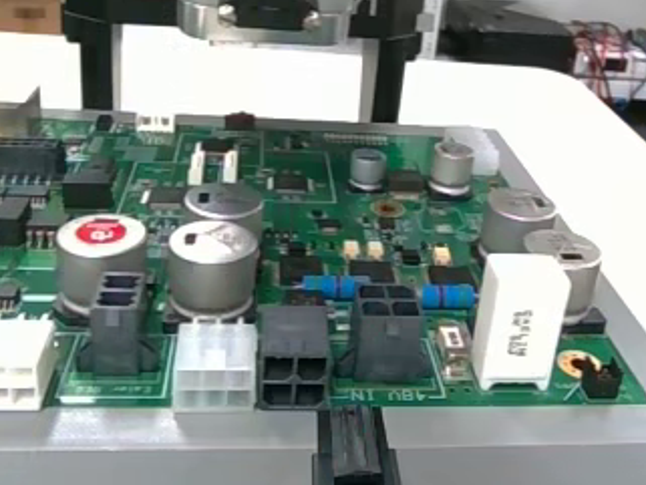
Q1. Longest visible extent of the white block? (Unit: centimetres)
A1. 2.7

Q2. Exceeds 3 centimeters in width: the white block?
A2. no

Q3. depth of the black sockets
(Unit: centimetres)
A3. 14.5

